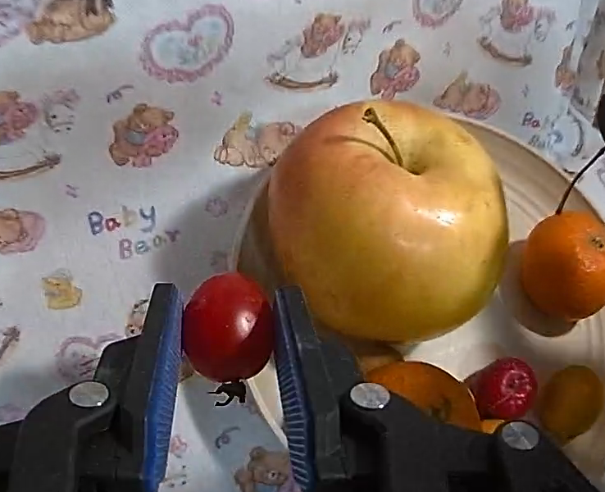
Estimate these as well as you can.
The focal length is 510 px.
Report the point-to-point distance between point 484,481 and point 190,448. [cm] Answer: 12.6
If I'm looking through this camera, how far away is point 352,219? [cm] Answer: 14.4
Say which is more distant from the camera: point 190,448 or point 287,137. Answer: point 287,137
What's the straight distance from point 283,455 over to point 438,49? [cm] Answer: 20.7
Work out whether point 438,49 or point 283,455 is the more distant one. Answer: point 438,49
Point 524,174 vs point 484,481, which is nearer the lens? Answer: point 484,481
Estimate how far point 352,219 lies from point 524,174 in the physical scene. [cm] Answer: 15.2
